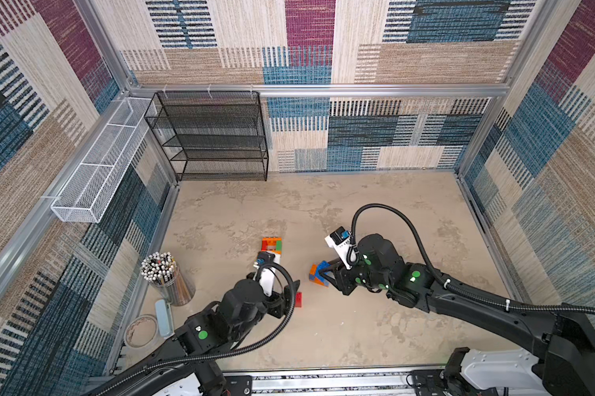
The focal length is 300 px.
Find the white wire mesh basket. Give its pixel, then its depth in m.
(86, 196), 0.716 m
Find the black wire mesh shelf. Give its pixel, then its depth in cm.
(206, 135), 112.0 cm
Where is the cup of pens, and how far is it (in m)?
(162, 270), 0.766 m
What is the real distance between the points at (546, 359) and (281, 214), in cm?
83.4
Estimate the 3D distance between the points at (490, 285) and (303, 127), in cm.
80.9
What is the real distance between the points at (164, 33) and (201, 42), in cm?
9.7
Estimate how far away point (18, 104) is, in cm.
60.0
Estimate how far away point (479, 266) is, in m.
0.974
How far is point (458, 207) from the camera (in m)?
1.130
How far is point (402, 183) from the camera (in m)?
1.203
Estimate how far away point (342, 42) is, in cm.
86.8
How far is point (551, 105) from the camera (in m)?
0.807
